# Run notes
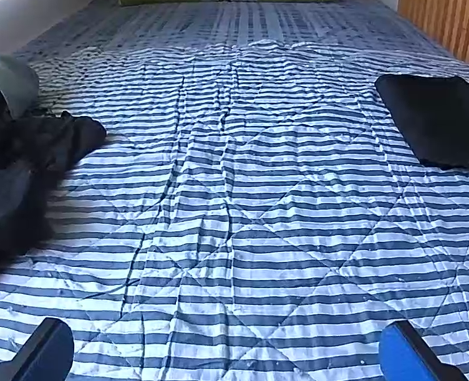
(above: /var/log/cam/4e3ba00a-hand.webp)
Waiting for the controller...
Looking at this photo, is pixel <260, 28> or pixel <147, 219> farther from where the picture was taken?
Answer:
pixel <260, 28>
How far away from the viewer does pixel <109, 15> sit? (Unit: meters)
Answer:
1.384
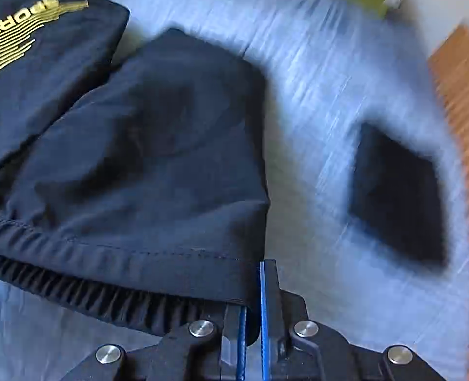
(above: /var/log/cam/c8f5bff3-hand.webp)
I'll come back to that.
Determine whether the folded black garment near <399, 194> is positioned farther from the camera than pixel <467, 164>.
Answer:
No
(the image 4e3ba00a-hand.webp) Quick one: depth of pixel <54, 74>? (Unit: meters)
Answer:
0.831
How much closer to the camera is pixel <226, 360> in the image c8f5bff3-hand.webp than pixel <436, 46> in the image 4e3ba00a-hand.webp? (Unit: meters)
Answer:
0.993
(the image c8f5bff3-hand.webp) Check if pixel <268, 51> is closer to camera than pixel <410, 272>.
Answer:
No
